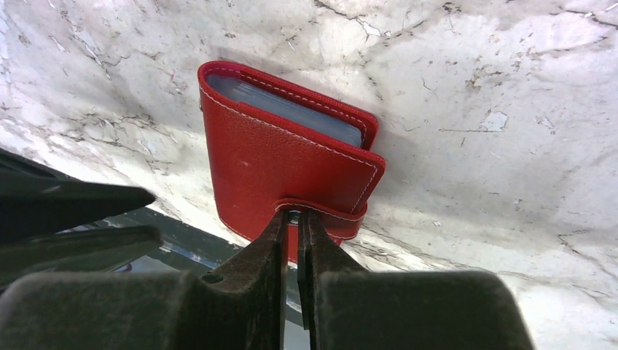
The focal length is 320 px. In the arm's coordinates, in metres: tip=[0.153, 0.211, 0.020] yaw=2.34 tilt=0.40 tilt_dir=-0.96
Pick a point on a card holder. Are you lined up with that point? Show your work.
Card holder: at (284, 167)
Spot straight below the gripper: (313, 186)
Offset right in the image ≈ -0.005 m
Offset up in the image ≈ 0.030 m
Image right, in the arm's axes = (cos(yaw), sin(yaw)) = (cos(2.34), sin(2.34)) = (-0.696, 0.718)
Image up, in the arm's axes = (-sin(yaw), cos(yaw)) = (-0.718, -0.696)
Move = offset right × image right + offset up × image up = -0.005 × (-0.696, 0.718) + 0.030 × (-0.718, -0.696) = (-0.018, -0.024) m
Target = tip + move = (0.153, 0.211) + (-0.018, -0.024) = (0.135, 0.187) m
Length of the move = √((-0.018)² + (-0.024)²) = 0.030 m
Lined up (within 0.02 m)? 0.030 ≥ 0.02, so no
